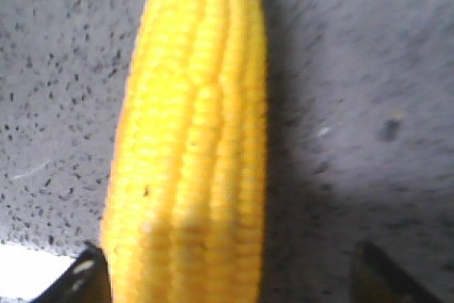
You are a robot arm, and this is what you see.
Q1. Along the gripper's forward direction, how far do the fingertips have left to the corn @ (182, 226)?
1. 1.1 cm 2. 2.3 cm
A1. 2

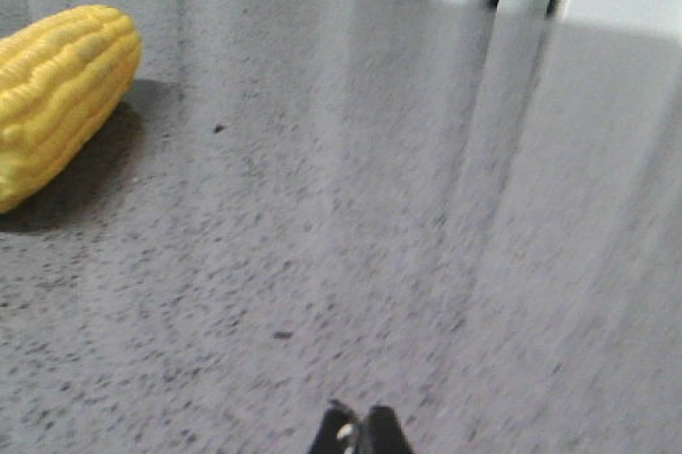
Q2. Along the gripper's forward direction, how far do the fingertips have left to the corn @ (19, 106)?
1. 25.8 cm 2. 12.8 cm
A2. 2

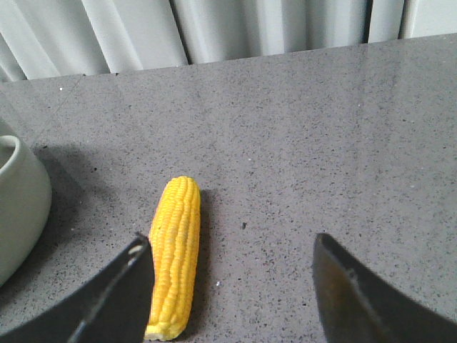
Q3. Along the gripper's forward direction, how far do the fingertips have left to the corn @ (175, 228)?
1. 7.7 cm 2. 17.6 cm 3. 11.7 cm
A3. 2

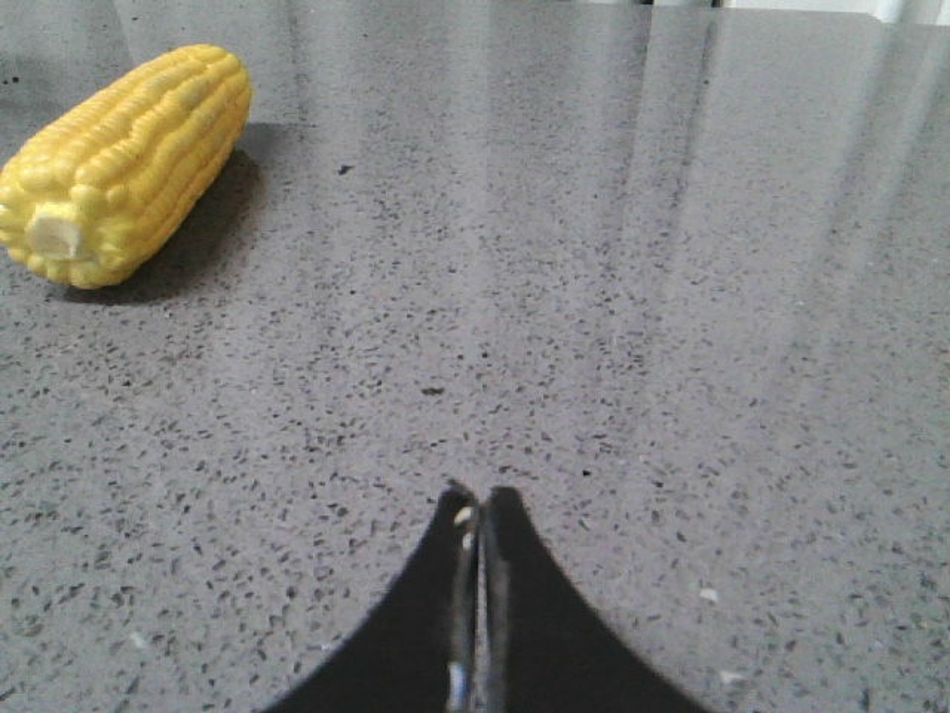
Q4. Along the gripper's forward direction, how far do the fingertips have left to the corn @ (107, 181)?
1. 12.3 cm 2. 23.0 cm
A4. 1

